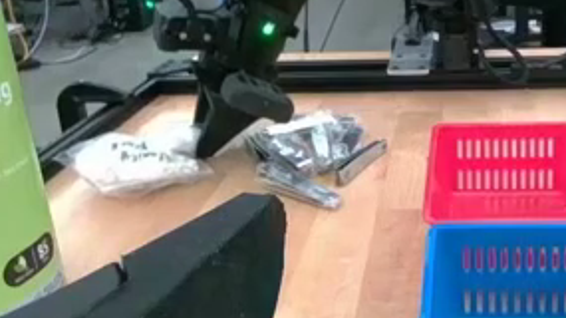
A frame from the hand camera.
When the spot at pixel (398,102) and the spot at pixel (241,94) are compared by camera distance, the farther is the spot at pixel (398,102).
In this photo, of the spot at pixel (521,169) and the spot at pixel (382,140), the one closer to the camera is the spot at pixel (521,169).
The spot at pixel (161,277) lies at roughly 7.8 cm from the camera.
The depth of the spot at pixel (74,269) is 50.7 cm.
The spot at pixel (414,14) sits 76.1 cm from the camera.
